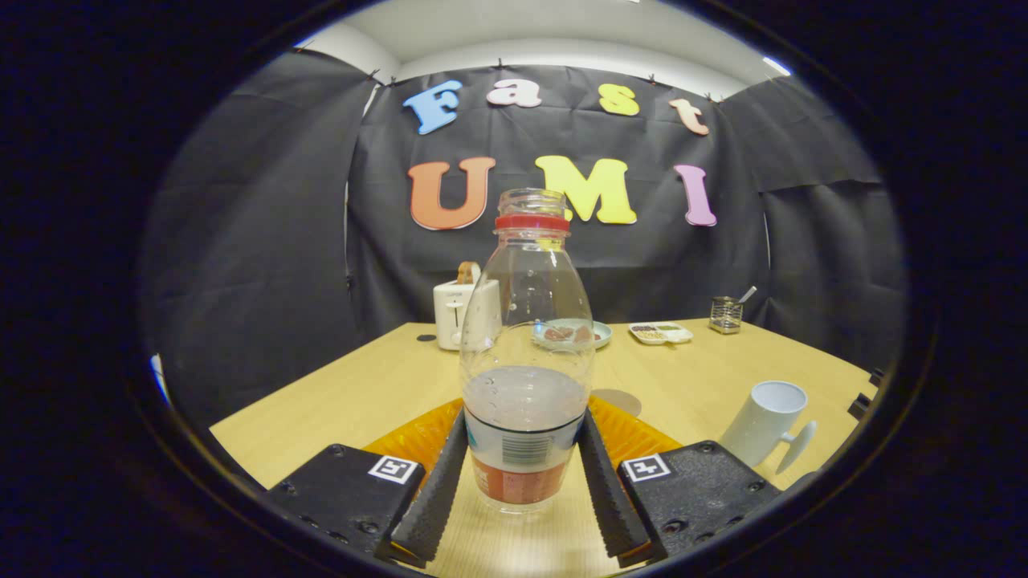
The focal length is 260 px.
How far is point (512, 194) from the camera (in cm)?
10.4
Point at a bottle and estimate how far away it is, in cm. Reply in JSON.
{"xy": [526, 338], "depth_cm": 9.7}
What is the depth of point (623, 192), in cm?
82.6
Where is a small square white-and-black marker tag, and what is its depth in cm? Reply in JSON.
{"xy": [644, 468], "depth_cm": 6.2}
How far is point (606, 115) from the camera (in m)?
0.809
